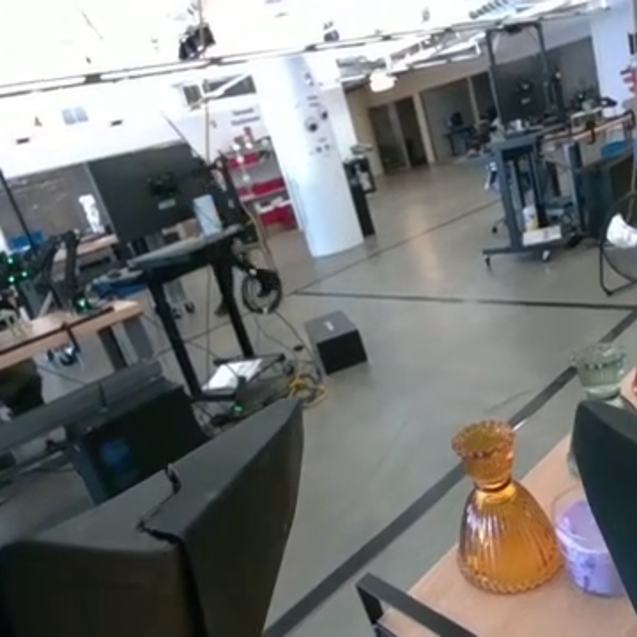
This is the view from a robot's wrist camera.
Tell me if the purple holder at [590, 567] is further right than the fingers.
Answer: Yep.
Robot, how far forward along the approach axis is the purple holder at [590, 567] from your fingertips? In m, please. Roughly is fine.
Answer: 0.15 m.
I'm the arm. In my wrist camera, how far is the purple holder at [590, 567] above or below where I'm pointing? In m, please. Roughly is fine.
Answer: 0.18 m down.
